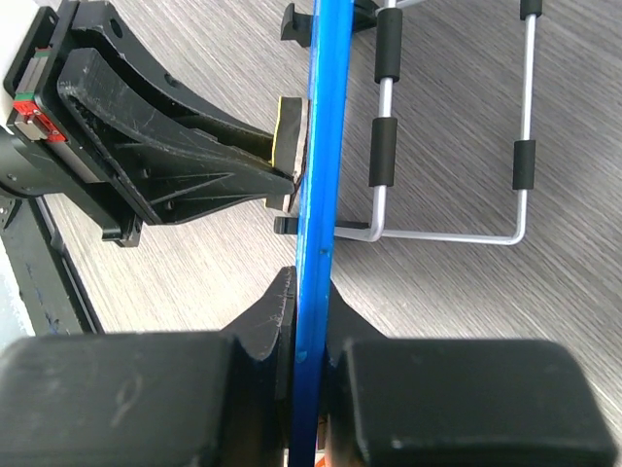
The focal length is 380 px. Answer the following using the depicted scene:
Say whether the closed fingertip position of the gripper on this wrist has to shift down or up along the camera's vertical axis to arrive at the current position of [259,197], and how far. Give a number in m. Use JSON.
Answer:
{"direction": "up", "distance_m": 0.039}

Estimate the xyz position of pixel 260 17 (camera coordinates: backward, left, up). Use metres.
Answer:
(-0.329, 0.045, 0.187)

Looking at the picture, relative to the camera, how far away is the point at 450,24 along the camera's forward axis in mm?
245

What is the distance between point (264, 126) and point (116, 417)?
0.32m

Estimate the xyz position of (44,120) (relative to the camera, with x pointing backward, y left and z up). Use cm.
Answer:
(-13.7, 9.8, 4.1)

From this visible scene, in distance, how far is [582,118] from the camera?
0.21 meters

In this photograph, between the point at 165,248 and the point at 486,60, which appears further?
the point at 165,248

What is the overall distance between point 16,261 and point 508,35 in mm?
698

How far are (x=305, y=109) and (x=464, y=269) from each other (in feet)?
0.46

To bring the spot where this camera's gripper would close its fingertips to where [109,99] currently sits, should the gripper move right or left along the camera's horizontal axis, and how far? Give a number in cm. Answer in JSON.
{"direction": "left", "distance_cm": 7.7}

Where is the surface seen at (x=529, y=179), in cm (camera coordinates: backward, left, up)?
(-21.2, -12.2, 3.0)

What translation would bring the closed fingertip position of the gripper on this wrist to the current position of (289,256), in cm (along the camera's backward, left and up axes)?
(-16.2, 1.6, -0.1)

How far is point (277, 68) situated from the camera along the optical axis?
12.57 inches

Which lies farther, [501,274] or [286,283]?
[501,274]

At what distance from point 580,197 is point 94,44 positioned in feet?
0.82

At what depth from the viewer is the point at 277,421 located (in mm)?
78

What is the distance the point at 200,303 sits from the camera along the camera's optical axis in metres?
0.37

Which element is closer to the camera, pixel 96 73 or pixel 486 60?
pixel 96 73

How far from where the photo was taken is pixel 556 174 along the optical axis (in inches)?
8.42

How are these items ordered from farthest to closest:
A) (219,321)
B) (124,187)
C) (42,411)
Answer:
1. (219,321)
2. (124,187)
3. (42,411)

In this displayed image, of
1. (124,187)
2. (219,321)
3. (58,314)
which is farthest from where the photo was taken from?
(58,314)

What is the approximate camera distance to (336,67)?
6.5 cm

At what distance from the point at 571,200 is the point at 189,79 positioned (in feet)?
1.13

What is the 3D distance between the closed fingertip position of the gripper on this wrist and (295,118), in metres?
0.09

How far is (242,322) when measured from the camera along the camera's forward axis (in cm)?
9.2

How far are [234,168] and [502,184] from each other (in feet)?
0.52

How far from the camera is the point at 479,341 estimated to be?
3.4 centimetres
